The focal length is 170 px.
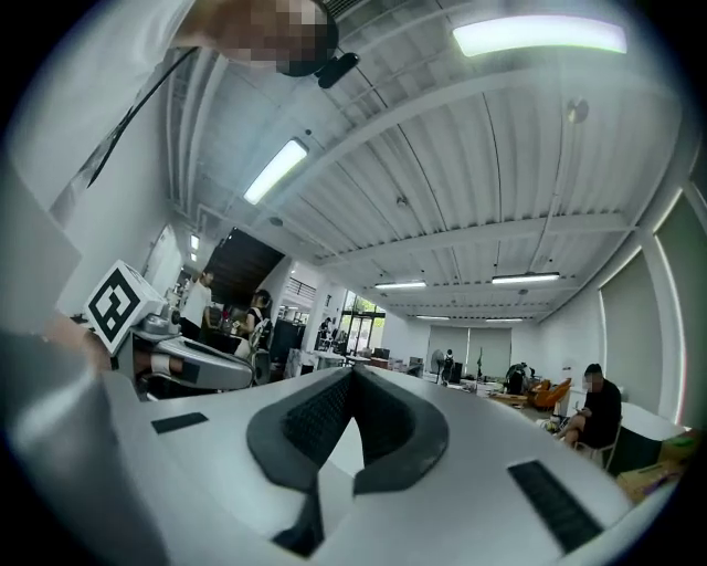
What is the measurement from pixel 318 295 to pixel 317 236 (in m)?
1.511

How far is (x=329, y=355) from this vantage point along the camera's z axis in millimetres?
3864

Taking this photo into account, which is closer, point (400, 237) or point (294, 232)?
point (400, 237)

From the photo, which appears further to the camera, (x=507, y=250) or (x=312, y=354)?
(x=312, y=354)

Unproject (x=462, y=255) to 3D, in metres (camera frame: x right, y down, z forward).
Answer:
(1.835, -0.493, 2.542)

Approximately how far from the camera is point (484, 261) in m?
2.500

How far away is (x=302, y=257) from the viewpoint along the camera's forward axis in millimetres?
3462

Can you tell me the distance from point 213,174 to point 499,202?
146.35 inches

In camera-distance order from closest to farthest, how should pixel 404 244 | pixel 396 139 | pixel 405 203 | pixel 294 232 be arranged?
pixel 396 139 → pixel 405 203 → pixel 404 244 → pixel 294 232

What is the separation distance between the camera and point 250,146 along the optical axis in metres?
1.341

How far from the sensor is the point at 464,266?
2816 mm

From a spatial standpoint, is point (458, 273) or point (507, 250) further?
point (458, 273)

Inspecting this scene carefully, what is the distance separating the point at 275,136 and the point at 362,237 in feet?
6.171

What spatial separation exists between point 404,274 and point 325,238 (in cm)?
193.0

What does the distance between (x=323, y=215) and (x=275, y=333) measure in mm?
2433

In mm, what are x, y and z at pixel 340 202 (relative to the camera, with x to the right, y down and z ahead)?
(-187, -1091, 2084)

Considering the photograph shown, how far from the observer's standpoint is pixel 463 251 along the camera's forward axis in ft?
7.972

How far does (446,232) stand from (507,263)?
4.797ft

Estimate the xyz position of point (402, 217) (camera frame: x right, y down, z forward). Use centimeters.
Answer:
(64.4, -91.0, 211.0)

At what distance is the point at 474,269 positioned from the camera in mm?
2794

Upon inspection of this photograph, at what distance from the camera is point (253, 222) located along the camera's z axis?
8.195 feet

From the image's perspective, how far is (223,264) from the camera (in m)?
3.287

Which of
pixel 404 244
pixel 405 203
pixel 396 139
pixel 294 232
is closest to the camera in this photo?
pixel 396 139
